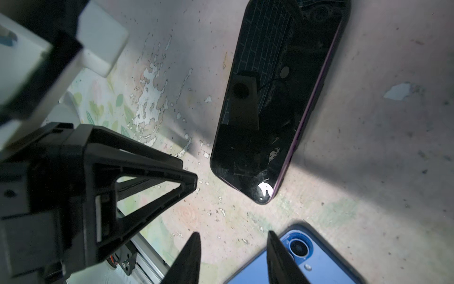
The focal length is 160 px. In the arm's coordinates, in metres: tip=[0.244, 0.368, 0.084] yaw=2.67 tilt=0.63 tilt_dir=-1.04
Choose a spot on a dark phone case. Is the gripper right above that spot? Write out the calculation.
Dark phone case: pixel (301, 226)
Going straight down, the gripper lands at: (262, 201)
Error right in the picture ≈ 0.031 m
Error up in the picture ≈ -0.020 m
Picture right, in the arm's axes = (cos(yaw), sin(yaw)) = (cos(2.67), sin(2.67)) = (-0.891, 0.454)
Picture up, in the arm's axes = (-sin(yaw), cos(yaw)) = (-0.454, -0.891)
Move = error right * picture right + error up * picture up = 0.031 * (-0.891, 0.454) + (-0.020) * (-0.454, -0.891) = (-0.019, 0.032) m
New position = tip + move = (0.244, 0.368) + (-0.019, 0.032) = (0.225, 0.400) m
Distance to move = sqrt((-0.019)^2 + 0.032^2) = 0.037 m
Lined up (within 0.02 m)? 0.037 >= 0.02, so no
